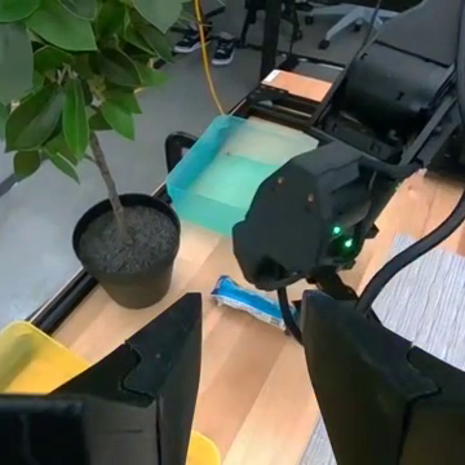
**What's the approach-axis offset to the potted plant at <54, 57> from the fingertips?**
149 mm

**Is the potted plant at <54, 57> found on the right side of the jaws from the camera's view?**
no

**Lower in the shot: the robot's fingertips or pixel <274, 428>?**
pixel <274, 428>

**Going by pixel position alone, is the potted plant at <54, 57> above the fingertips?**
yes

